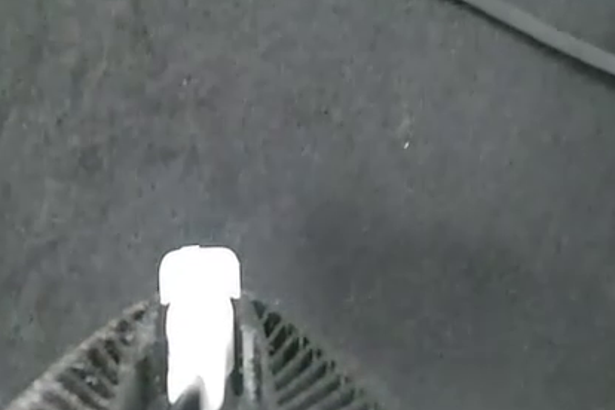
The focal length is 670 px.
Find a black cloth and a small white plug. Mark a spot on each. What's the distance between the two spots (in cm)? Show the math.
Black cloth: pixel (42, 86), depth ≈ 17.4 cm
Small white plug: pixel (199, 280), depth ≈ 12.2 cm
Gap across the image ≈ 6.2 cm
Depth gap = 17.4 − 12.2 = 5.2 cm
Total distance = √(gap across the image² + depth gap²) = √(6.2² + 5.2²) = 8.1 cm
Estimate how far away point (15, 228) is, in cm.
17.5
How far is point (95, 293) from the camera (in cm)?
17.8
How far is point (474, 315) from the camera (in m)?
0.185
